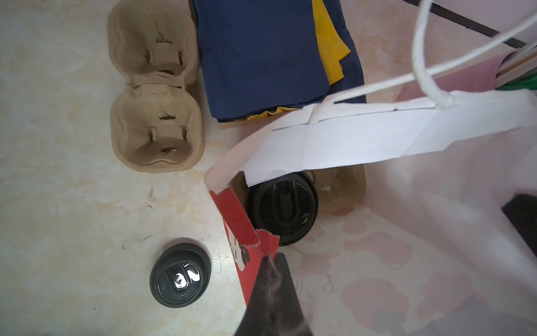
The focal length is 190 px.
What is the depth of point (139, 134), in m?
0.26
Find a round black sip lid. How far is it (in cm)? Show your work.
Location: (179, 277)
Endpoints: (157, 261), (204, 290)
Apparent size = sqrt((204 - 157)^2 + (290 - 261)^2) = 55 px
Real size: about 8.7 cm
Depth = focal length * real size / apparent size = 190 * 8.7 / 55 = 30.1 cm
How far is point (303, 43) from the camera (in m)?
0.31
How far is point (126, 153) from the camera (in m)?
0.24
